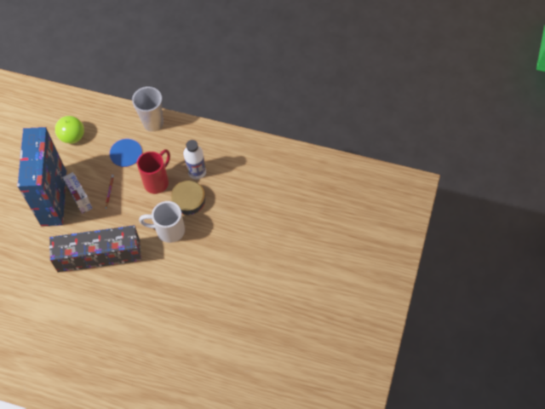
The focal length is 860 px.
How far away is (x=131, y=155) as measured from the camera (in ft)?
7.404

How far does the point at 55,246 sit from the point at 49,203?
0.344 ft

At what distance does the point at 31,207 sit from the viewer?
2.075 metres

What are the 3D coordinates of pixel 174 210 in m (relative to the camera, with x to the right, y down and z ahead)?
(-0.240, 0.014, 2.122)

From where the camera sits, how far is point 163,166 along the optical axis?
213.0 centimetres

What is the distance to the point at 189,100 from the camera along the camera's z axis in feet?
10.092

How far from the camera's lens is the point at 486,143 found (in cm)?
296.8

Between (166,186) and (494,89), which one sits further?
(494,89)

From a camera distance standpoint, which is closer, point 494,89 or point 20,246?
point 20,246

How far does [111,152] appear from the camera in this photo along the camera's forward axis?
226.3 cm

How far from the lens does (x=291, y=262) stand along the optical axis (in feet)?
6.925

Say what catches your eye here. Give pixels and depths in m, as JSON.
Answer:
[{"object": "coaster", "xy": [125, 152], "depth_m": 2.261}, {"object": "can", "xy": [188, 197], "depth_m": 2.160}]

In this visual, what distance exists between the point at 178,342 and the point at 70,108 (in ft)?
2.427

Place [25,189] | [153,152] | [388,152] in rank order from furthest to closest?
1. [388,152]
2. [153,152]
3. [25,189]

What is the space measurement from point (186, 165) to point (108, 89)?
1.043 m

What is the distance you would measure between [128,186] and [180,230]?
21.1 cm

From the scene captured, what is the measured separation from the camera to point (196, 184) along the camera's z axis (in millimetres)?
2177

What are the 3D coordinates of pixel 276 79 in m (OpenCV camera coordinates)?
(0.014, -0.451, 3.111)
